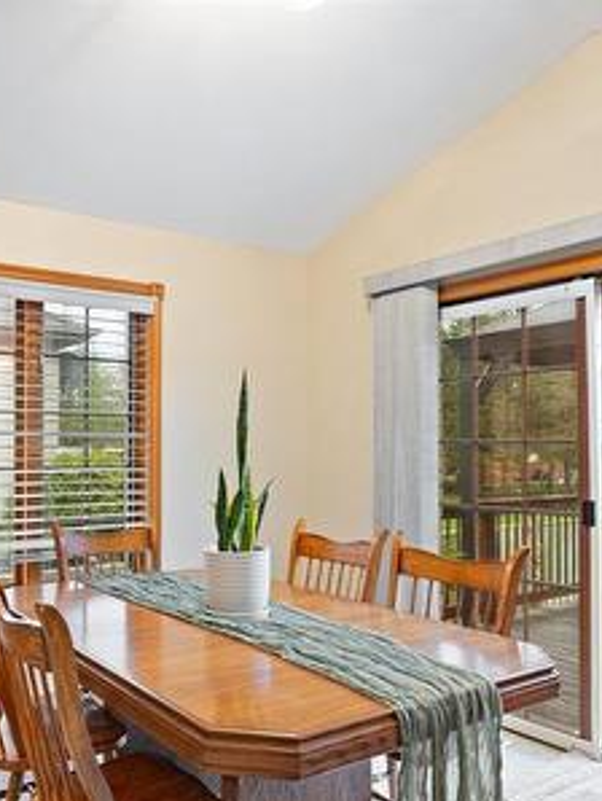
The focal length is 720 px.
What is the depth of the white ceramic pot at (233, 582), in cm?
216.2
